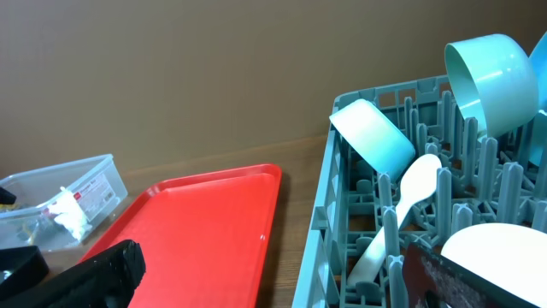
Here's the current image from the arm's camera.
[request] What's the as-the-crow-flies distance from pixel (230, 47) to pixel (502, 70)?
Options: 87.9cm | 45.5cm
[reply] 45.5cm
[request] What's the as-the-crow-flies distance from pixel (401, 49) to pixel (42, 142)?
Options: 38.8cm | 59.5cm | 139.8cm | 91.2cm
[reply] 91.2cm
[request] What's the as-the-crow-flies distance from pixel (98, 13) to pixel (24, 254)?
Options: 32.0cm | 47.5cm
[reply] 47.5cm
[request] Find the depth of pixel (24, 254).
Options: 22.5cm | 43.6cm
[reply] 43.6cm
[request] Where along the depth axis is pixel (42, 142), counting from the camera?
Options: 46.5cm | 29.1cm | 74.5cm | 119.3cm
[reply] 74.5cm
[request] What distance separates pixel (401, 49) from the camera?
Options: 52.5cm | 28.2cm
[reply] 52.5cm
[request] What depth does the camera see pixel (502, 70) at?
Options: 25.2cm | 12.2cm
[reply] 25.2cm
